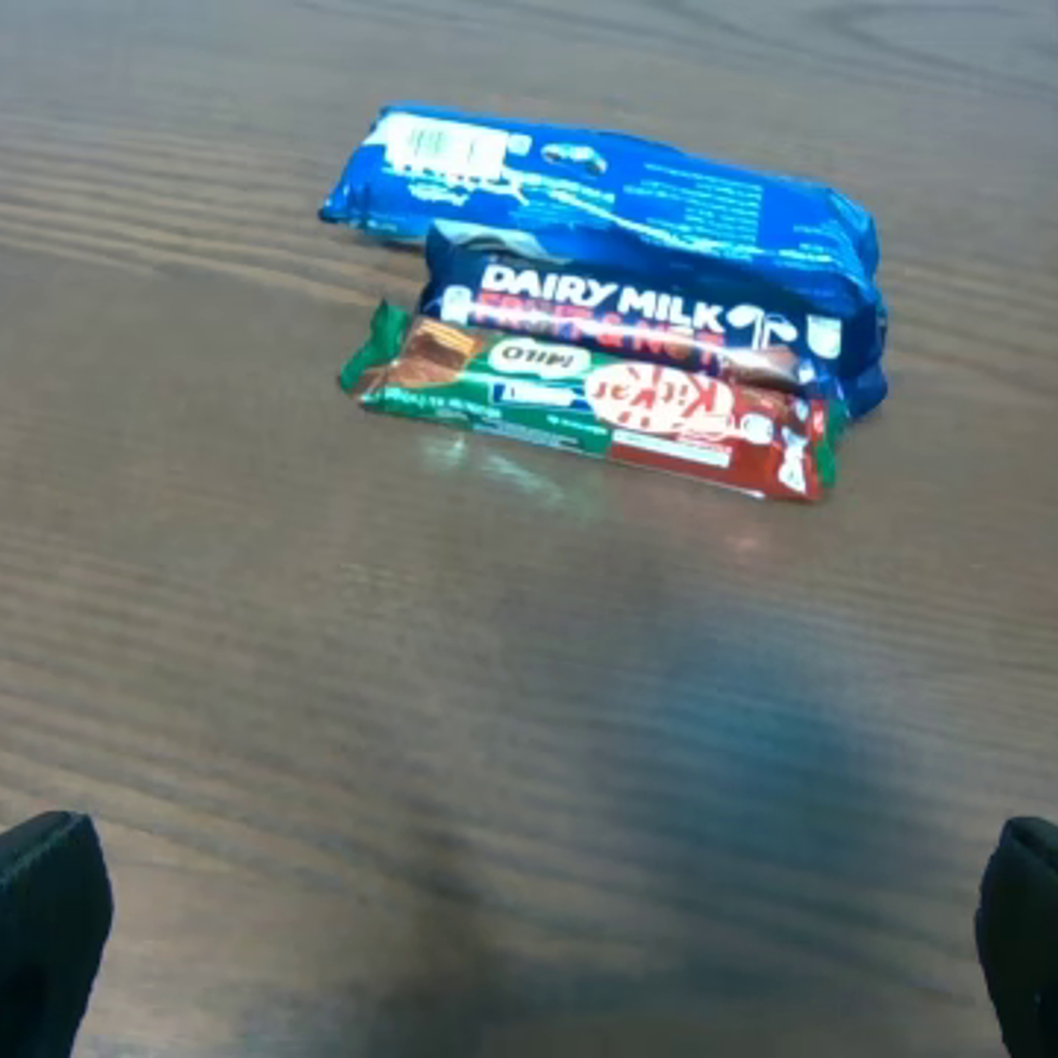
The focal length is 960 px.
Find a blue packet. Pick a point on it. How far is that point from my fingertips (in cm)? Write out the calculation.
Where the fingertips would meet: at (526, 868), depth ≈ 9.5 cm
Blue packet: at (565, 186), depth ≈ 29.0 cm
Forward = object depth - fingertip depth = 29.0 - 9.5 = 19.5 cm
Right of the fingertips ≈ 1.0 cm
Down from the fingertips ≈ -13.8 cm
Distance = √(forward² + right² + down²) = √(19.5² + 1.0² + (-13.8)²) = 23.9 cm
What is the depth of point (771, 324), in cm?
28.2
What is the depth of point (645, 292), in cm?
28.5
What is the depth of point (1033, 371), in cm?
30.7
